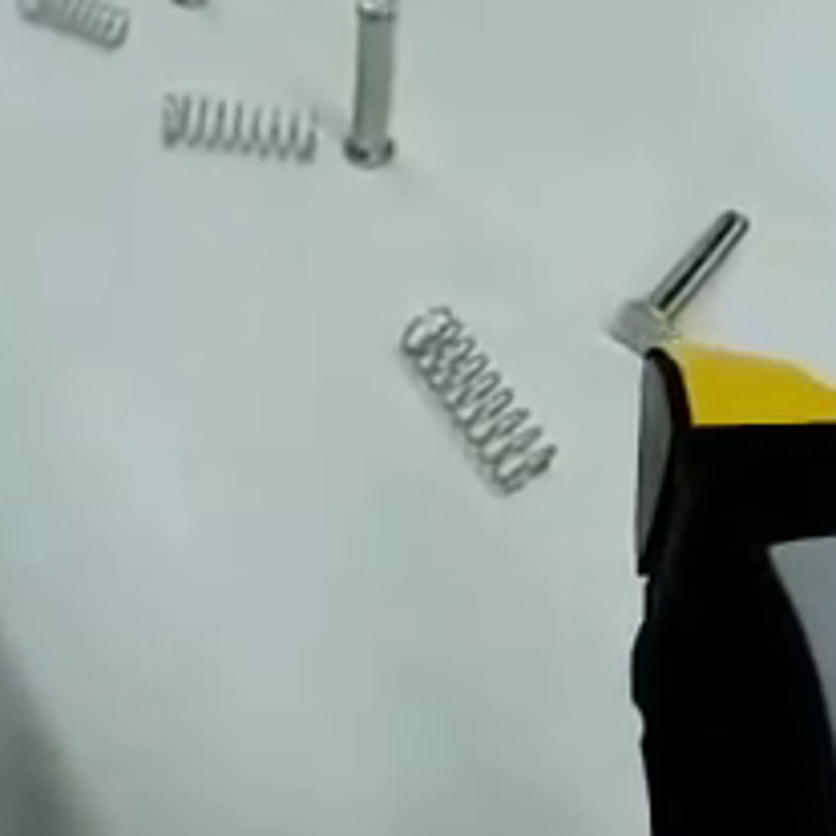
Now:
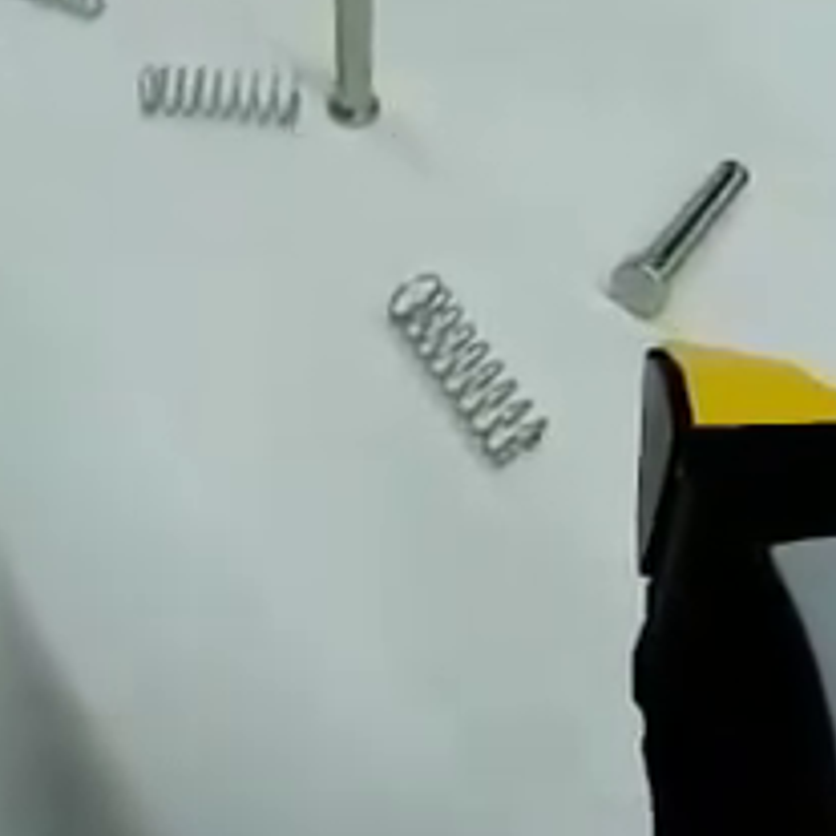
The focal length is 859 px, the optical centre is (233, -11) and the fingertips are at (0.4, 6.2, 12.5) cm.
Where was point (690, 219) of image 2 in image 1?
[693, 264]
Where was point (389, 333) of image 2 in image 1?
[401, 364]
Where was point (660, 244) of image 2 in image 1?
[664, 287]
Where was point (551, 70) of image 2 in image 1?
[560, 120]
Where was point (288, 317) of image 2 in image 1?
[303, 344]
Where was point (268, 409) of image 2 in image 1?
[282, 432]
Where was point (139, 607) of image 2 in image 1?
[142, 620]
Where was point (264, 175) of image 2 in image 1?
[278, 208]
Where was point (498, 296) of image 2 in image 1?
[509, 330]
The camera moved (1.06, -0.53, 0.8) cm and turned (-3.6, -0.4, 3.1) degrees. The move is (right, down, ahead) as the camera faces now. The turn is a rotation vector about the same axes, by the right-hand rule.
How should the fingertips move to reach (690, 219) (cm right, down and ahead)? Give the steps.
In image 1: (693, 264)
Lens distortion: too large to triangulate
Depth by eye ≈ 20.6 cm
Right of the camera ≈ 12.5 cm
Down from the camera ≈ 6.3 cm
Offset = (right, down, depth) - fingertips = (12.5, 6.3, 20.6) - (0.4, 6.2, 12.5) = (12.1, 0.1, 8.1) cm
If I closed now, would that point be between the fingertips? no
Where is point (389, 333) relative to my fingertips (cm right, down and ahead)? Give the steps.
In image 1: (401, 364)
Lens distortion: too large to triangulate
Depth by eye ≈ 19.8 cm
Right of the camera ≈ 3.9 cm
Down from the camera ≈ 8.5 cm
Offset = (right, down, depth) - fingertips = (3.9, 8.5, 19.8) - (0.4, 6.2, 12.5) = (3.5, 2.3, 7.3) cm
If I closed now, would that point be between the fingertips? no
